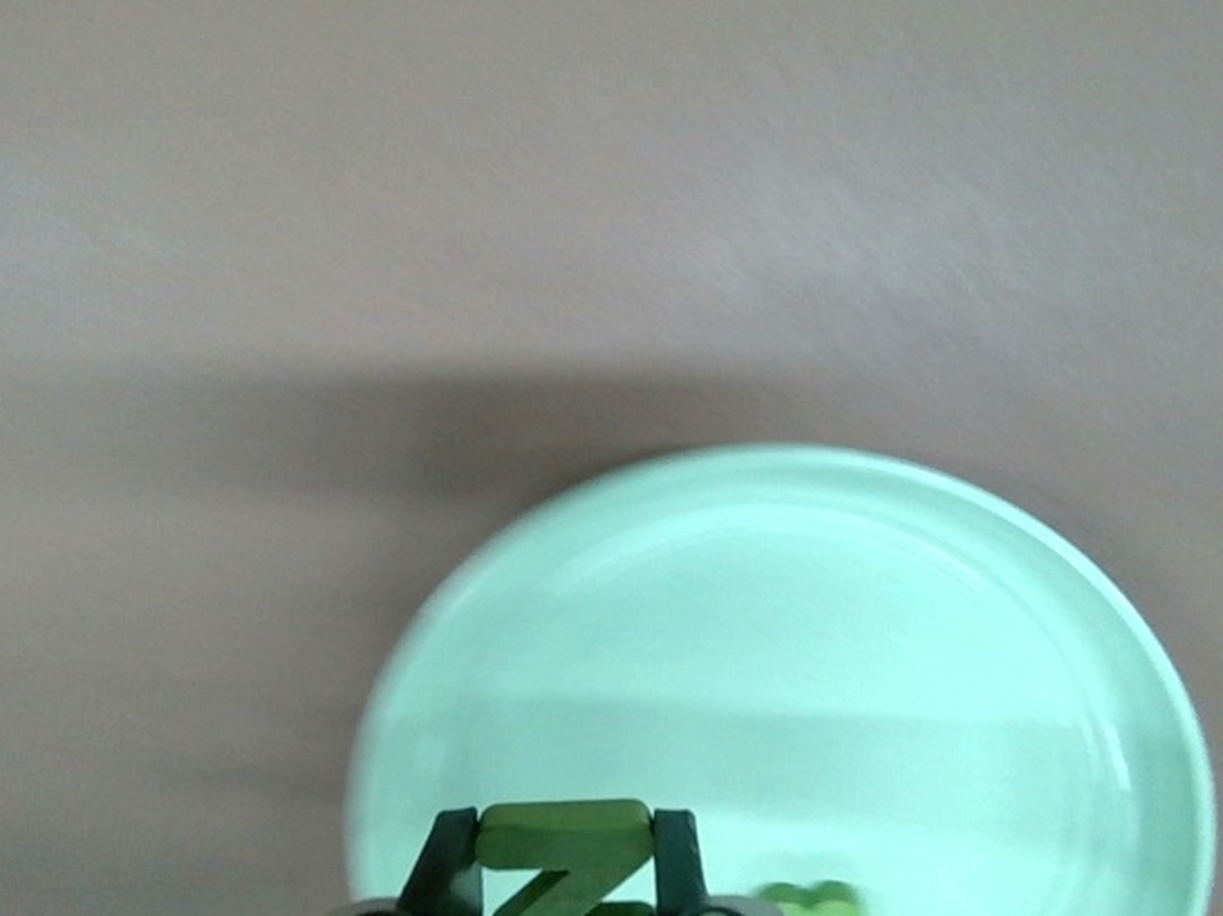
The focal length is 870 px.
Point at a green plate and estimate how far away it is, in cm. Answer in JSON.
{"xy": [832, 650], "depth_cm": 21.2}
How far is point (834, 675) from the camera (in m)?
0.214
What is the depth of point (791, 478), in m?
0.190
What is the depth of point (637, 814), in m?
0.155
